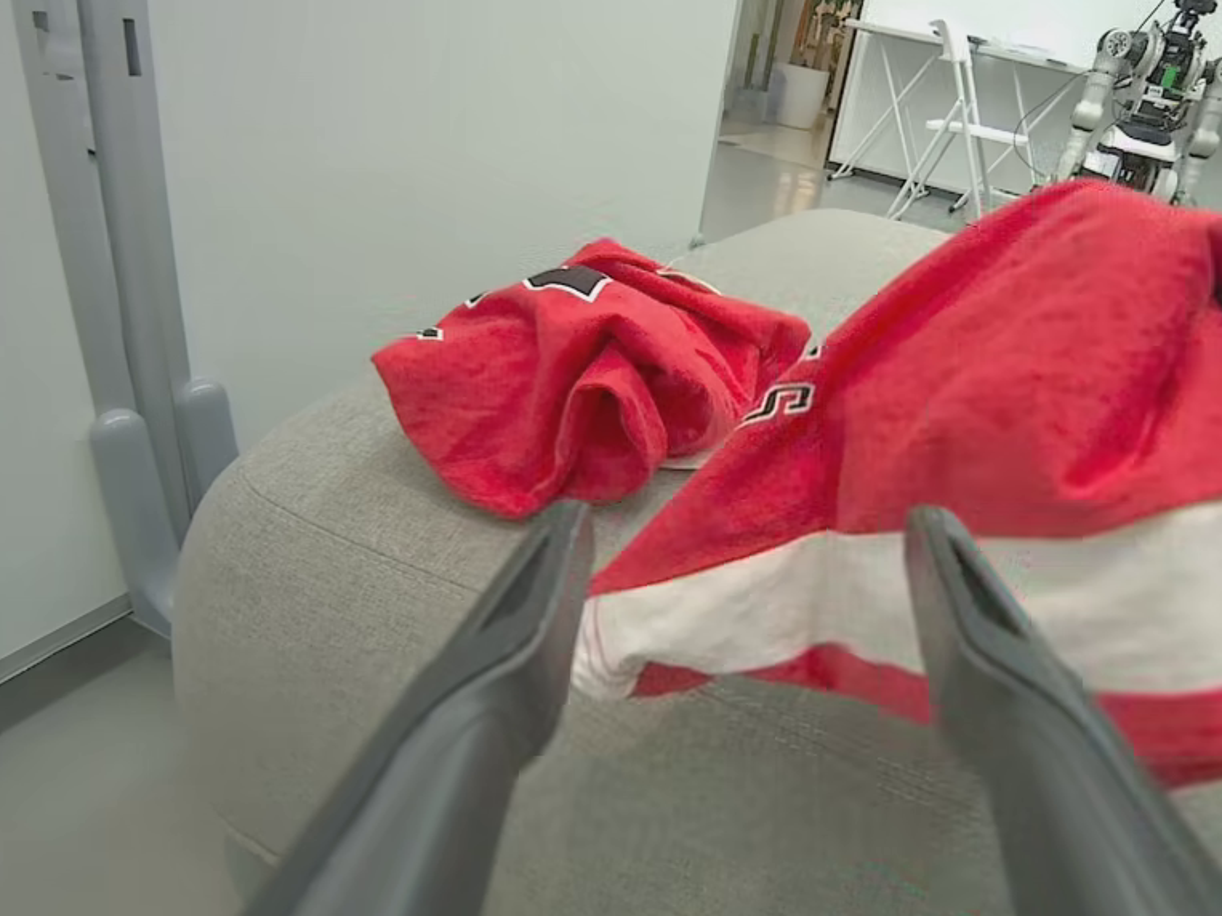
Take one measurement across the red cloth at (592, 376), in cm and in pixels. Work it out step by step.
Actual size ≈ 18.6 cm
Endpoints: (422, 456), (751, 303)
Apparent size = √((751 - 422)² + (456 - 303)²) = 363 px
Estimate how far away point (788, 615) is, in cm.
21.0
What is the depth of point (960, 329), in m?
0.187
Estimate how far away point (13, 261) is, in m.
0.494
